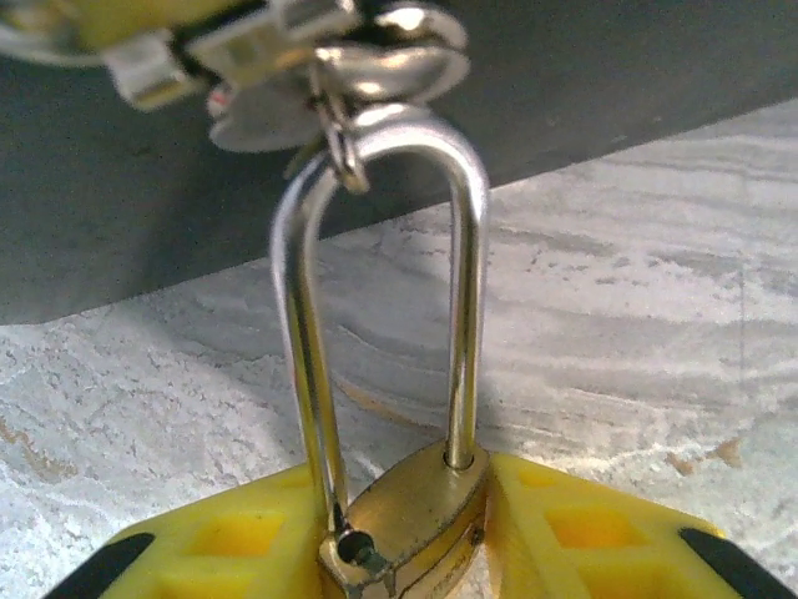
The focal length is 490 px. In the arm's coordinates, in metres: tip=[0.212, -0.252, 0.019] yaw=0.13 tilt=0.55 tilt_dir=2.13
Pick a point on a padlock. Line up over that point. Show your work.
Padlock: pixel (405, 530)
Where the gripper would land: (411, 484)
Offset right in the image ≈ 0.004 m
Offset up in the image ≈ -0.001 m
Image right, in the arm's axes = (cos(yaw), sin(yaw)) = (cos(0.13), sin(0.13)) = (0.992, 0.130)
Image up, in the arm's axes = (-sin(yaw), cos(yaw)) = (-0.130, 0.992)
Move = offset right × image right + offset up × image up = 0.004 × (0.992, 0.130) + (-0.001) × (-0.130, 0.992) = (0.004, 0.000) m
New position = tip + move = (0.212, -0.252) + (0.004, 0.000) = (0.216, -0.252) m
Length of the move = √(0.004² + 0.000²) = 0.004 m
Lined up already (within 0.02 m)? 0.004 < 0.02, so yes
